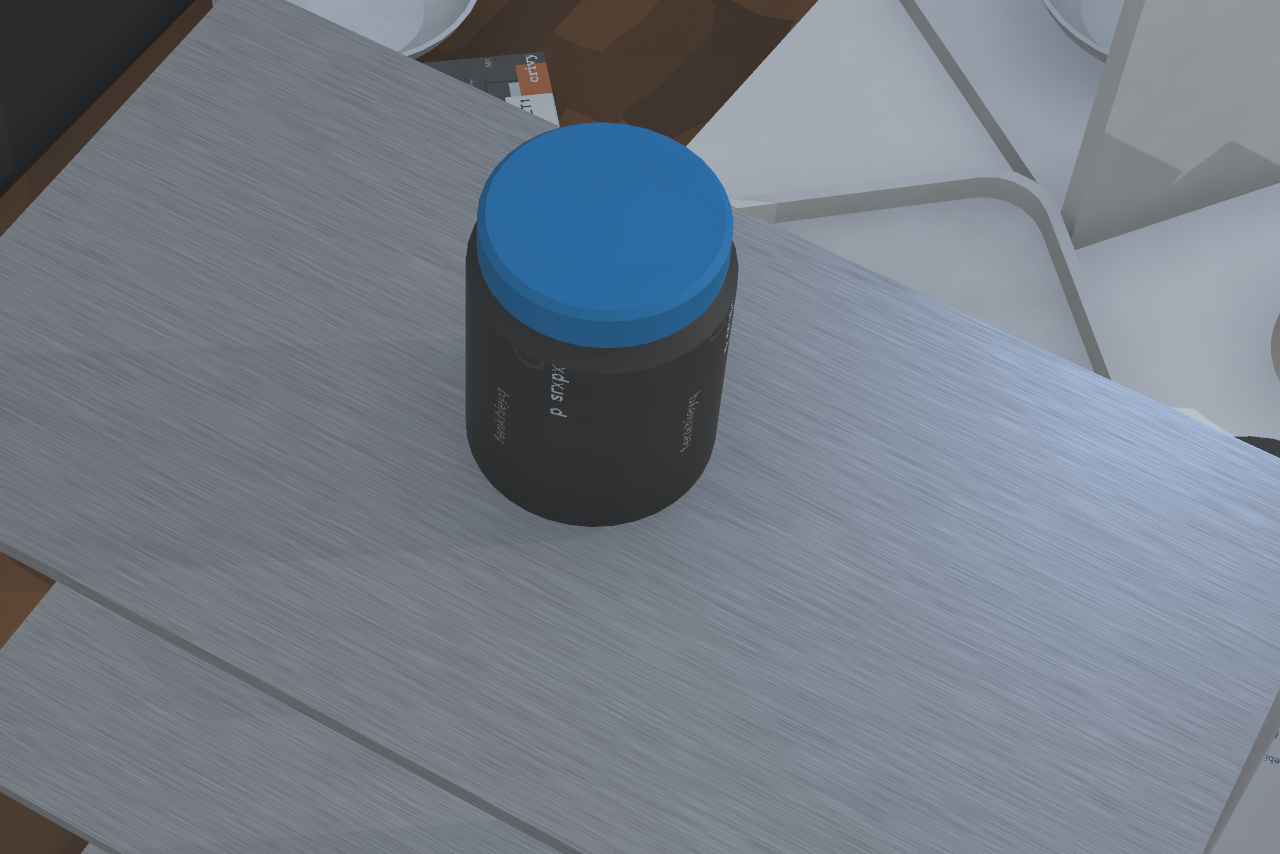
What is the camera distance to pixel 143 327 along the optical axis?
0.739 m

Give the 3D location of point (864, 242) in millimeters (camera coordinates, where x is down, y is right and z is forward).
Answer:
(-89, 109, 1239)

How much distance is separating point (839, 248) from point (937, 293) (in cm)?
5.3

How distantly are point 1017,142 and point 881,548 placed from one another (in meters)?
0.597

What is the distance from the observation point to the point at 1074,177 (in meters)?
1.215

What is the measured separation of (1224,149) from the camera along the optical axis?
4.040 feet

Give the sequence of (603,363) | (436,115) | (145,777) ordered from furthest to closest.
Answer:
(145,777) → (436,115) → (603,363)

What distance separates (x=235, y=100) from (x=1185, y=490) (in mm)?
311

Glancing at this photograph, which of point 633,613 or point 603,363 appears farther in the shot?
point 633,613

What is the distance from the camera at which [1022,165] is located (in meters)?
1.263

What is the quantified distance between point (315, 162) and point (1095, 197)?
54.1 centimetres

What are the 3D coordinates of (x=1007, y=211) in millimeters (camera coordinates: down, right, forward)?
(-106, 180, 1255)

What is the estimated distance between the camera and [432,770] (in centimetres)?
66.3

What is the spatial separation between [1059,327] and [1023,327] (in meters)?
0.017

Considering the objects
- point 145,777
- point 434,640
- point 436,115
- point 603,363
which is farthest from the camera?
point 145,777

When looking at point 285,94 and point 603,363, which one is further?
point 285,94

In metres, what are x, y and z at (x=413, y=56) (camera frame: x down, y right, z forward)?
(-0.182, -0.111, 1.255)

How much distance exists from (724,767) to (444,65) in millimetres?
644

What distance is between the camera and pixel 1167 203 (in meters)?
1.249

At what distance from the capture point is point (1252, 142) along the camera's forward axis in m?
1.237

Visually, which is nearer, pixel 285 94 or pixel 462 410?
pixel 462 410

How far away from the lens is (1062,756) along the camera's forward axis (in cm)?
67.6

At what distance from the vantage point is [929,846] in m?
0.659
